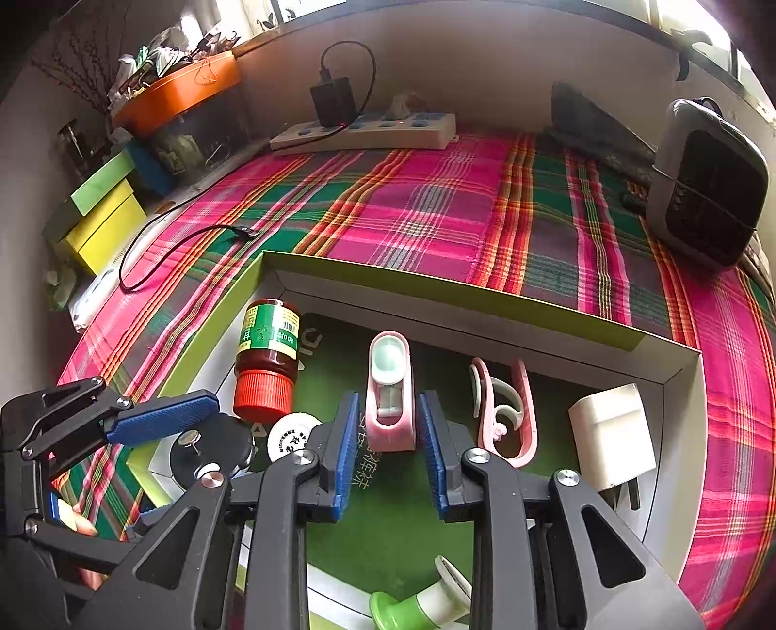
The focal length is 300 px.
**Suppose the pink clip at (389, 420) and the red cap at (262, 394) swapped positions. From the camera's view, which side of the pink clip would the red cap at (262, 394) sit on, right or left?**
right

**If the red cap at (262, 394) were pushed a little toward the left edge of the frame, would it get farther from the centre?**
yes

